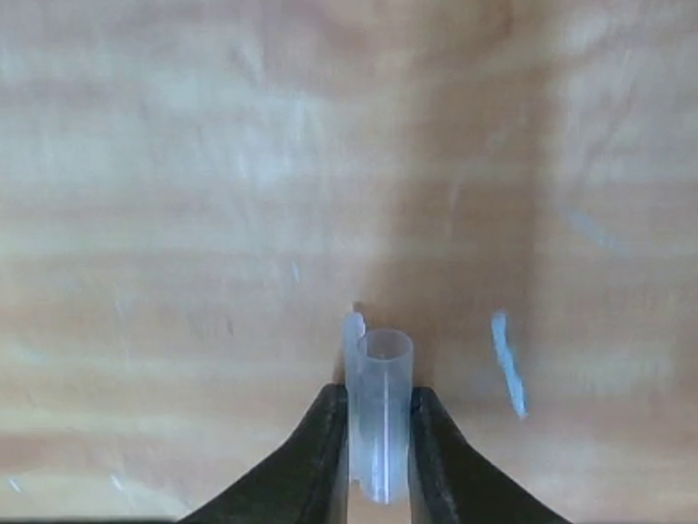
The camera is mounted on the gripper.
[request] Report the depth value at the spot at x=141, y=0. Give it in meters. Round it.
[reply] 0.12 metres
[request] Which is nearer in depth, the spot at x=565, y=125 or the spot at x=109, y=212?
[reply] the spot at x=565, y=125
[request] What's the distance from my viewpoint to the spot at x=476, y=273, in meters? Round it.
[reply] 0.13 metres
